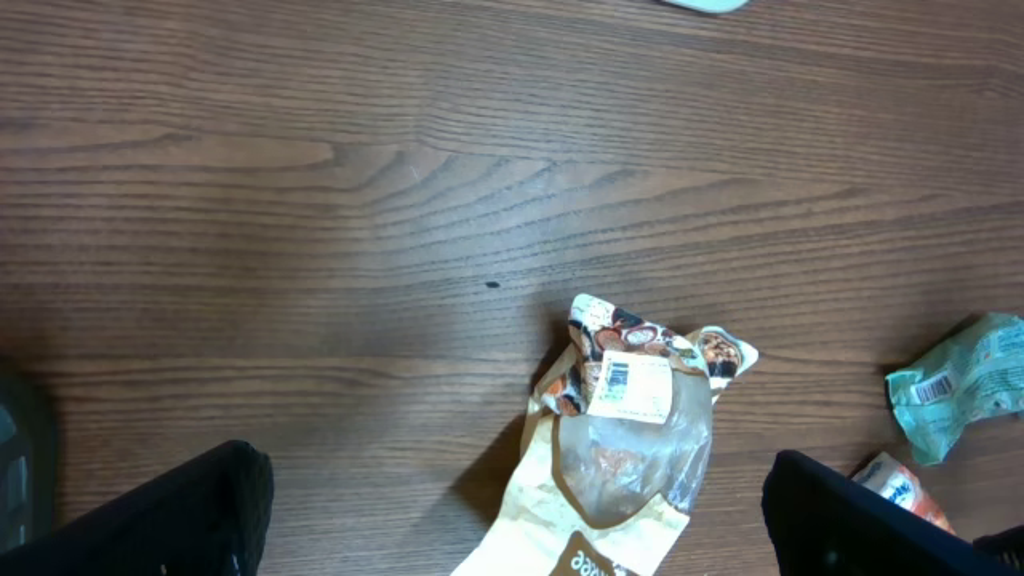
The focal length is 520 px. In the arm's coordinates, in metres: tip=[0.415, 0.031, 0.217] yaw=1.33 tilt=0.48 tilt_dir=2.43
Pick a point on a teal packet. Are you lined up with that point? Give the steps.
Teal packet: at (957, 389)
Spot straight below the gripper: (426, 332)
Error right in the image: about 0.382 m
Error up in the image: about -0.045 m
Image right, in the arm's axes = (cos(yaw), sin(yaw)) = (cos(1.33), sin(1.33)) = (0.238, 0.971)
Image up, in the arm's axes = (-sin(yaw), cos(yaw)) = (-0.971, 0.238)
Move = error right * image right + error up * image up = 0.382 * (0.238, 0.971) + (-0.045) * (-0.971, 0.238) = (0.135, 0.360) m
New position = tip + move = (0.415, 0.031) + (0.135, 0.360) = (0.550, 0.391) m
Length of the move = sqrt(0.135^2 + 0.360^2) = 0.384 m
Lined up (within 0.02 m)? 0.384 >= 0.02, so no
